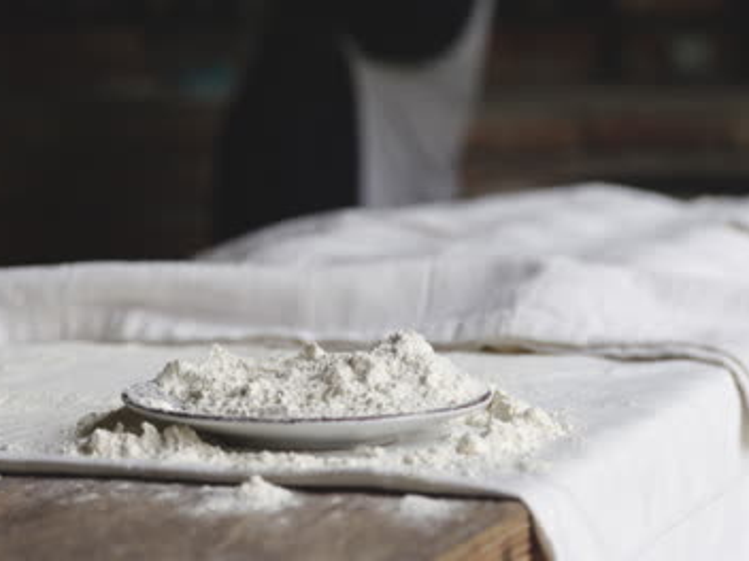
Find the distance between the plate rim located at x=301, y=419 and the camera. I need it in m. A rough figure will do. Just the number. 1.25
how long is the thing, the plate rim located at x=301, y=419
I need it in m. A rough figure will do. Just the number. 0.20
